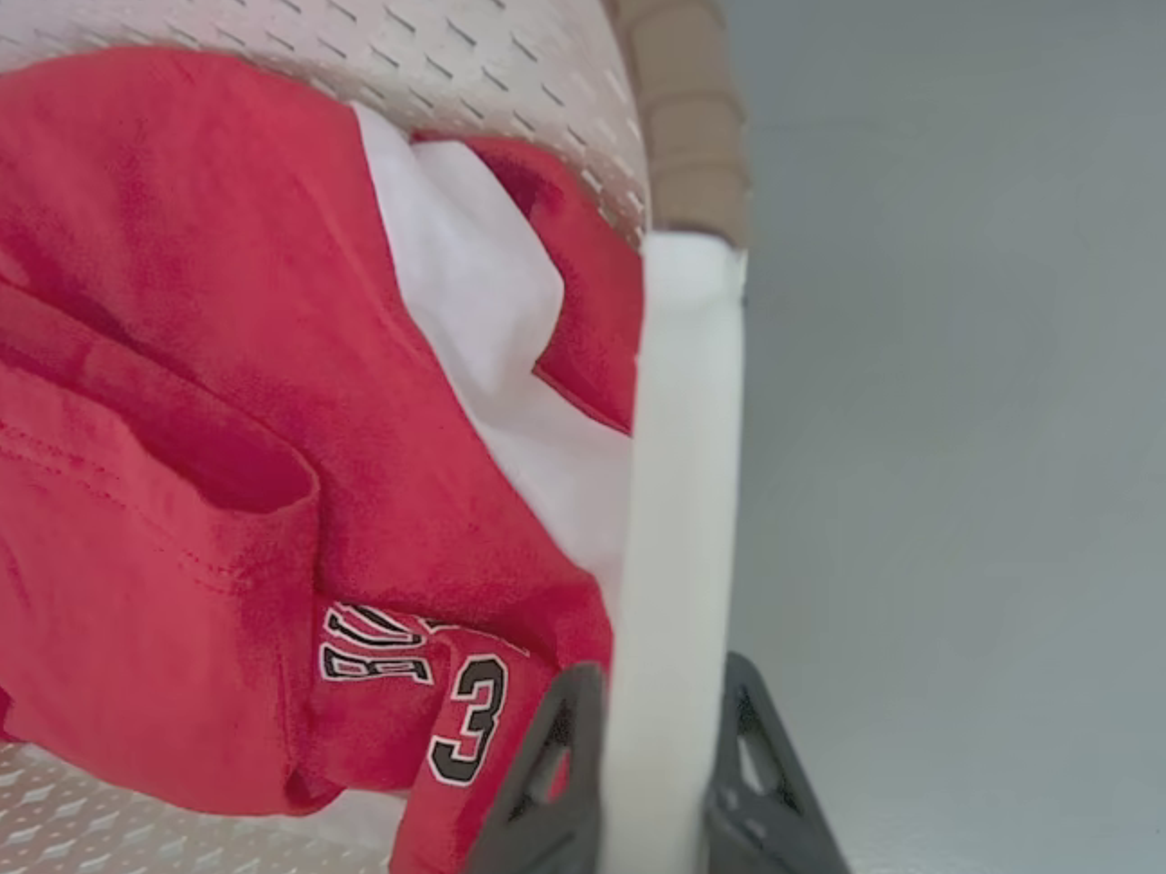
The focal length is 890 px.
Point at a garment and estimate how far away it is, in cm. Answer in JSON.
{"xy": [249, 482], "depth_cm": 16.8}
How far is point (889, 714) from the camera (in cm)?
28.8
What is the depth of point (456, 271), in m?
0.155
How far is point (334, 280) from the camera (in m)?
0.163
